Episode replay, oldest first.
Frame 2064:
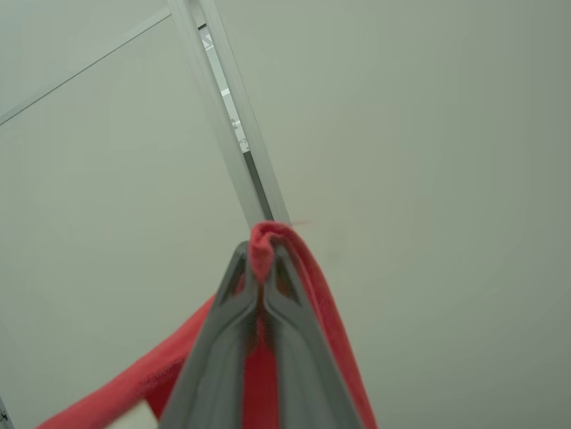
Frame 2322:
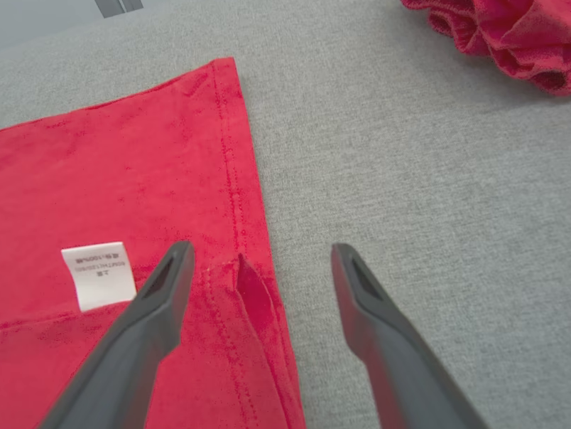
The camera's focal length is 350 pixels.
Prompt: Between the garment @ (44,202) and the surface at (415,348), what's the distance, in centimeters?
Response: Taking depth into account, the garment @ (44,202) and the surface at (415,348) are 22.0 centimetres apart.

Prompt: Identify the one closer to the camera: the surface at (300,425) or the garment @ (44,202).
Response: In the depth comparison of the surface at (300,425) and the garment @ (44,202), the closer one is the surface at (300,425).

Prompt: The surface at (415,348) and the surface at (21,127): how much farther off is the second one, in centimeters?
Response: The camera's distance to the surface at (21,127) is greater than its distance to the surface at (415,348) by 16.0 centimetres.

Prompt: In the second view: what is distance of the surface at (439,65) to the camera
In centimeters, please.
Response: The estimated depth of the surface at (439,65) from the camera is 23.1 centimetres.

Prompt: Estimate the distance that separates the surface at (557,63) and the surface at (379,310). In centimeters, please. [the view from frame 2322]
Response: The surface at (557,63) and the surface at (379,310) are 18.0 centimetres apart.

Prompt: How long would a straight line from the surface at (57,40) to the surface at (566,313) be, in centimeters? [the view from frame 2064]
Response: The estimated distance from the surface at (566,313) to the surface at (57,40) is 103.9 centimetres.

